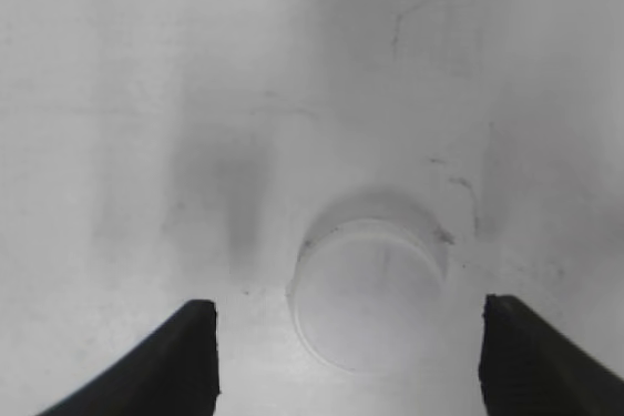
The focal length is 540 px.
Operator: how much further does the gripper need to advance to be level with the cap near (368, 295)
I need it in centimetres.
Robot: around 2.0 centimetres
